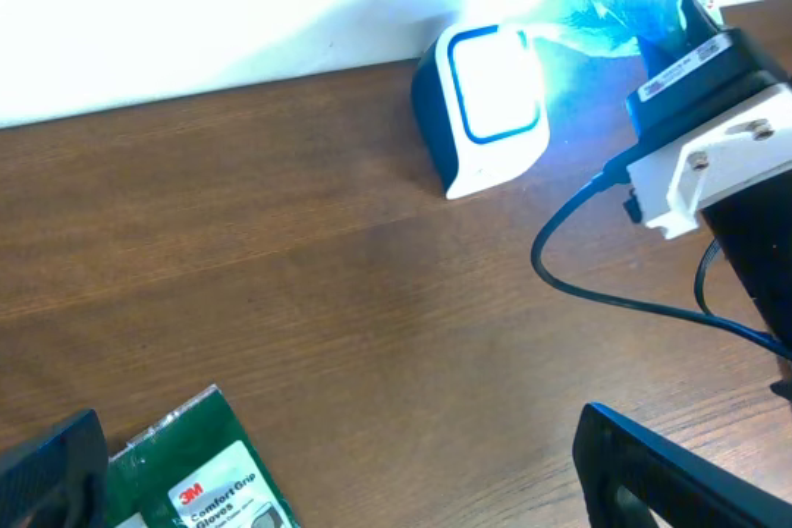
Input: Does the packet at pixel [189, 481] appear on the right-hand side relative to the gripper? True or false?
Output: false
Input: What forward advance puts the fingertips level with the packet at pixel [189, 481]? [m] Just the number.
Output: 0.163
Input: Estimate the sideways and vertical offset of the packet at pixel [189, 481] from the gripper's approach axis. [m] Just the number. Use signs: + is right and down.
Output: [-0.109, 0.215]
